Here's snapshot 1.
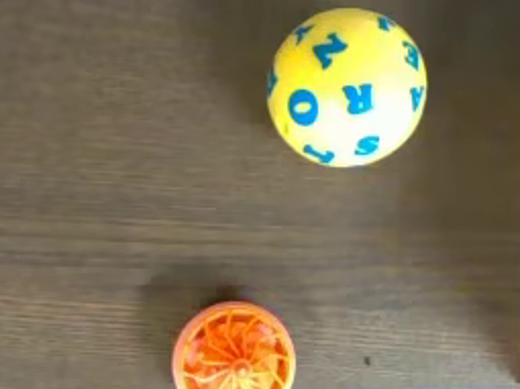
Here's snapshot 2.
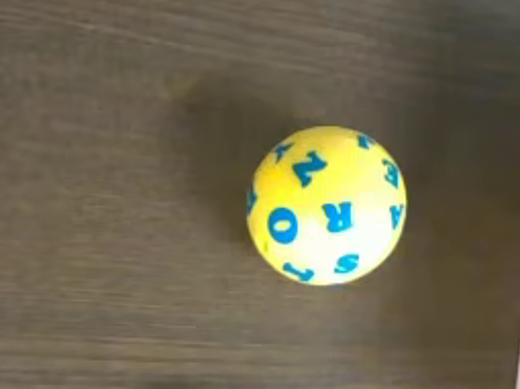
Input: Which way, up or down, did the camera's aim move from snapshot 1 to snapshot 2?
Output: up
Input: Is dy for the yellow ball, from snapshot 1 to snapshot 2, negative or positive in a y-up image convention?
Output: negative
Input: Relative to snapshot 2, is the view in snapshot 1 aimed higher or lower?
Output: lower
